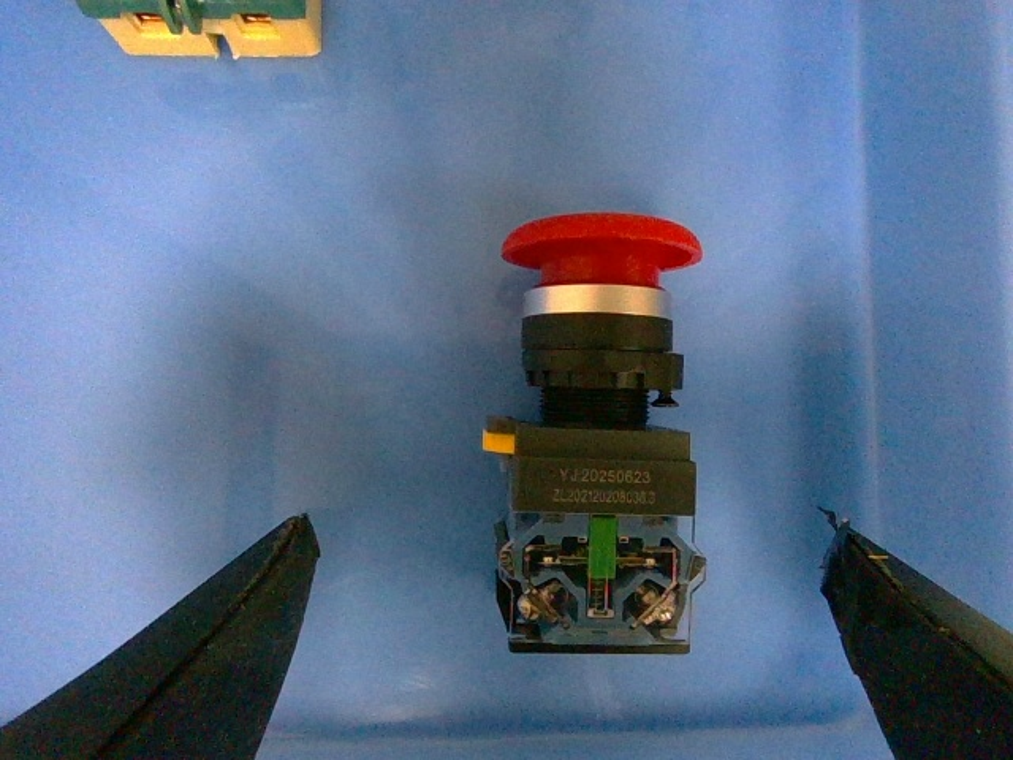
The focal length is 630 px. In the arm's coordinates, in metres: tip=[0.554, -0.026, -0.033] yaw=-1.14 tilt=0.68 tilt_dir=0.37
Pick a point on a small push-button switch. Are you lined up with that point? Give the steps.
Small push-button switch: at (602, 477)
Going straight down, the gripper lands at: (561, 522)
Error right in the image: about 0.006 m
Error up in the image: about 0.007 m
Image right, in the arm's axes = (cos(yaw), sin(yaw)) = (cos(-1.14), sin(-1.14)) = (0.418, -0.909)
Image up, in the arm's axes = (-sin(yaw), cos(yaw)) = (0.909, 0.418)
Move = error right * image right + error up * image up = 0.006 * (0.418, -0.909) + 0.007 * (0.909, 0.418) = (0.009, -0.003) m
Target = tip + move = (0.554, -0.026) + (0.009, -0.003) = (0.563, -0.029) m
Distance to move = sqrt(0.009^2 + (-0.003)^2) = 0.009 m
Lined up (within 0.02 m)? 0.009 < 0.02, so yes
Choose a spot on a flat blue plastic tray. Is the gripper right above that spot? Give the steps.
Flat blue plastic tray: at (239, 350)
Going straight down, the gripper lands at: (561, 522)
Error right in the image: about -0.065 m
Error up in the image: about 0.032 m
Image right, in the arm's axes = (cos(yaw), sin(yaw)) = (cos(-1.14), sin(-1.14)) = (0.418, -0.909)
Image up, in the arm's axes = (-sin(yaw), cos(yaw)) = (0.909, 0.418)
Move = error right * image right + error up * image up = -0.065 * (0.418, -0.909) + 0.032 * (0.909, 0.418) = (0.002, 0.072) m
Target = tip + move = (0.554, -0.026) + (0.002, 0.072) = (0.556, 0.046) m
Distance to move = sqrt(0.002^2 + 0.072^2) = 0.072 m
Lined up (within 0.02 m)? 0.072 >= 0.02, so no
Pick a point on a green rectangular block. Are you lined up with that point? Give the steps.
Green rectangular block: at (200, 24)
Going straight down, the gripper lands at: (561, 522)
Error right in the image: about -0.072 m
Error up in the image: about 0.095 m
Image right, in the arm's axes = (cos(yaw), sin(yaw)) = (cos(-1.14), sin(-1.14)) = (0.418, -0.909)
Image up, in the arm's axes = (-sin(yaw), cos(yaw)) = (0.909, 0.418)
Move = error right * image right + error up * image up = -0.072 * (0.418, -0.909) + 0.095 * (0.909, 0.418) = (0.056, 0.105) m
Target = tip + move = (0.554, -0.026) + (0.056, 0.105) = (0.610, 0.079) m
Distance to move = sqrt(0.056^2 + 0.105^2) = 0.119 m
Lined up (within 0.02 m)? 0.119 >= 0.02, so no
